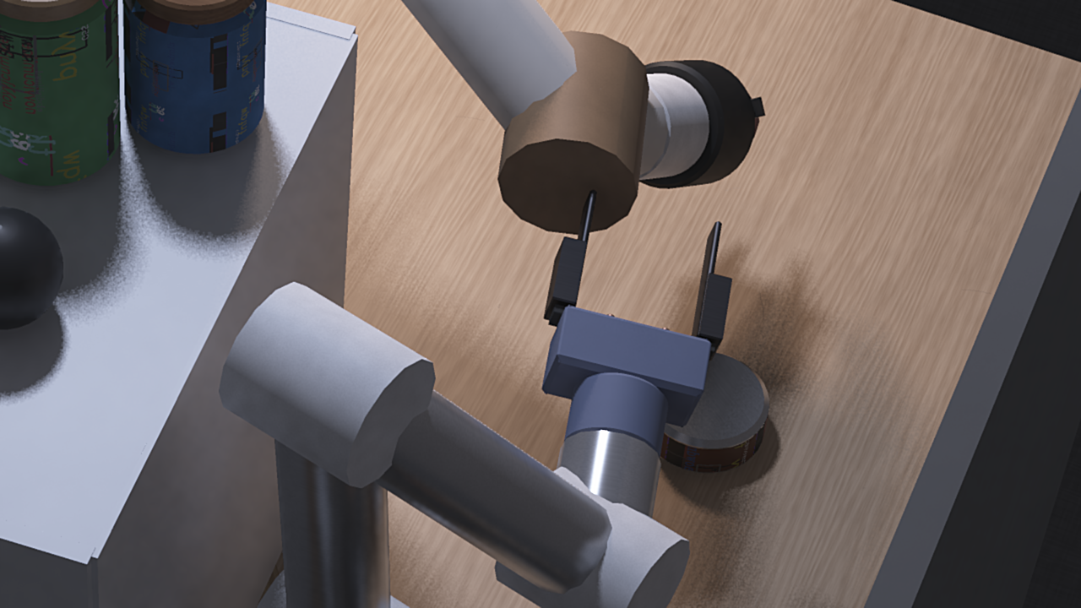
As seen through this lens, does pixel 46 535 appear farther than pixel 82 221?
No

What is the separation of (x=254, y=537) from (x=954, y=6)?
1.986 meters

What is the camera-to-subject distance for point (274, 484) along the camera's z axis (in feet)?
7.237

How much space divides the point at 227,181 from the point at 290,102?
7.3 cm

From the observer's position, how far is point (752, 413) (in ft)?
7.719

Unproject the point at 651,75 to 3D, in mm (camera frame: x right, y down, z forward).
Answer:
(72, -148, 2281)

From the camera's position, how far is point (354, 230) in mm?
2479

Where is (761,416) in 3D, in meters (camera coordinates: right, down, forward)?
(0.148, 0.076, 2.353)

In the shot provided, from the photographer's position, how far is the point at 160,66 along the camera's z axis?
1.949 meters

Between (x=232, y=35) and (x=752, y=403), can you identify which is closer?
(x=232, y=35)

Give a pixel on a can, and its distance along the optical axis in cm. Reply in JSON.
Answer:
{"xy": [720, 420], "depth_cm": 234.6}

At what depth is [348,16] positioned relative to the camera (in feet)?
8.587

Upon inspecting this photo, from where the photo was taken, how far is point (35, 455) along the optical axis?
1856 millimetres

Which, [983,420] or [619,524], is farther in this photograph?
[619,524]

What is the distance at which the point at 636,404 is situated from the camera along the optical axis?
206.0 cm

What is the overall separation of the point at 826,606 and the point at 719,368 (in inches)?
7.31

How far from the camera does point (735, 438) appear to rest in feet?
7.674

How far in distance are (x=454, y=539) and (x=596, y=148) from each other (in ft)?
1.049
